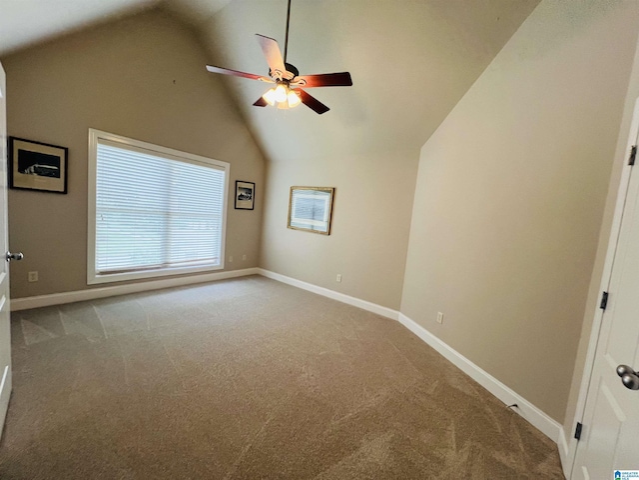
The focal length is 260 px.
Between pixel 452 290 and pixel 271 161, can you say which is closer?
pixel 452 290

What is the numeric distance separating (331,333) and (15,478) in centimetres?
245

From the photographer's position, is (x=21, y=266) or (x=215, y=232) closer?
(x=21, y=266)

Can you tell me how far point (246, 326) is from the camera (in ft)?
10.1

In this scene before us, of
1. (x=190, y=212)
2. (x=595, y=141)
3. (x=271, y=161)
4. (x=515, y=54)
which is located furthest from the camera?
(x=271, y=161)

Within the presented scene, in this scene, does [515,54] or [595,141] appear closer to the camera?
[595,141]

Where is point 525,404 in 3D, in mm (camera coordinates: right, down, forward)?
(1550, 1235, 1921)

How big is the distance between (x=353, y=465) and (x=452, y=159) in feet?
9.36

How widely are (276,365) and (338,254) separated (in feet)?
7.67

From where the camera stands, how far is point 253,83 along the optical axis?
153 inches

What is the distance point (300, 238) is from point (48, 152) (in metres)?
3.52

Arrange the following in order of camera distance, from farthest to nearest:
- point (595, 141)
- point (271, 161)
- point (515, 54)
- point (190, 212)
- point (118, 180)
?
point (271, 161)
point (190, 212)
point (118, 180)
point (515, 54)
point (595, 141)

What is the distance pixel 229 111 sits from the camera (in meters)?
4.52

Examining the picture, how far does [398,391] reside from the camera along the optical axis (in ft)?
6.89

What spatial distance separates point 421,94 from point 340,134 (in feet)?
4.42

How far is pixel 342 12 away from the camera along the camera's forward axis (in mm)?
2549

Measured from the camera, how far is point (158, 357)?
7.57 feet

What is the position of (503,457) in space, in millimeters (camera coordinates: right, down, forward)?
(1127, 1329, 1563)

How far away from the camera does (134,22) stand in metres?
3.33

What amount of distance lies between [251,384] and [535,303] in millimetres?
2275

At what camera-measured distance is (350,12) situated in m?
2.51

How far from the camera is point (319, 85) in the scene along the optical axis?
2.21m

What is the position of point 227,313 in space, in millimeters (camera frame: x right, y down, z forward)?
(-1225, 973, 3389)
